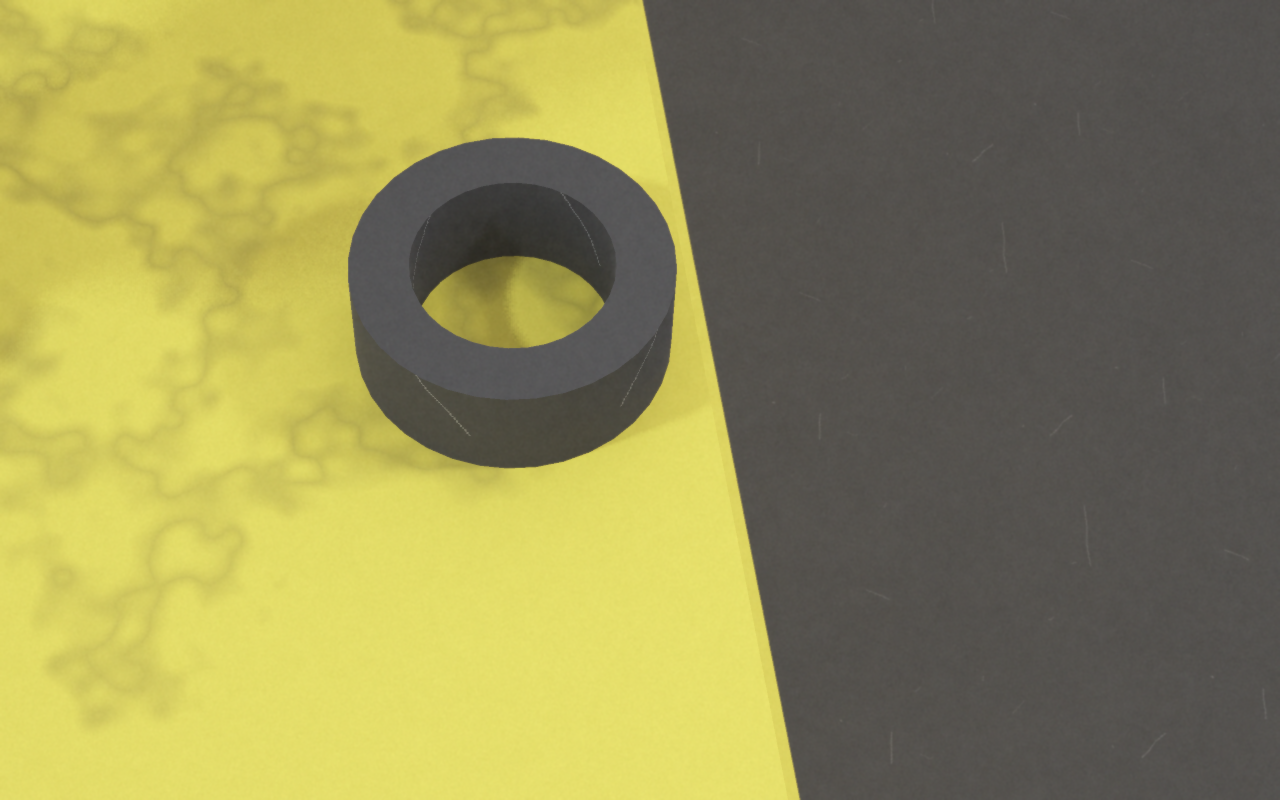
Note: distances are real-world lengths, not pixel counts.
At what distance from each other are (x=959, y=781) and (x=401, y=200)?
0.724m

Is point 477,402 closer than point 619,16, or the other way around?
point 477,402

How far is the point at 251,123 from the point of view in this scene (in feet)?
1.345

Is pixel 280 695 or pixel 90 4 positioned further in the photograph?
pixel 90 4

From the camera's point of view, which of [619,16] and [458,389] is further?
[619,16]

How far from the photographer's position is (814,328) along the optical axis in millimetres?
1185

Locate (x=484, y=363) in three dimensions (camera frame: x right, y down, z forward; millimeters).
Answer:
(-23, -5, 361)

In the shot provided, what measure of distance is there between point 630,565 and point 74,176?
4.66 inches

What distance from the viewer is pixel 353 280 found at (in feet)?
1.209

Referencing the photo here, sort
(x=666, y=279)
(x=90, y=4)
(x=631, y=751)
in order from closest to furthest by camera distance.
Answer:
(x=631, y=751), (x=666, y=279), (x=90, y=4)

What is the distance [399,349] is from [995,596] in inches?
30.49

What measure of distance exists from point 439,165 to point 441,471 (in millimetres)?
49

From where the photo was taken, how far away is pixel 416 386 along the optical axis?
362 millimetres

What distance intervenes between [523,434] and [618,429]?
1.8cm

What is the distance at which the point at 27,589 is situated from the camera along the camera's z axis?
1.175 ft

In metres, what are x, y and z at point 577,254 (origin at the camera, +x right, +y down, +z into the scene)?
(-0.010, -0.024, 0.390)

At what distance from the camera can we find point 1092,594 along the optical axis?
3.628 feet

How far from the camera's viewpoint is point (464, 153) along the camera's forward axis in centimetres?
38.3

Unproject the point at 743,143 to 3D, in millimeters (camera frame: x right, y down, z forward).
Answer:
(54, -133, 1250)

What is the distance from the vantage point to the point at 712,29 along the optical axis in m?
1.294

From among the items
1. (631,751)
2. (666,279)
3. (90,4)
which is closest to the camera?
(631,751)

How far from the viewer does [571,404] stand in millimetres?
362
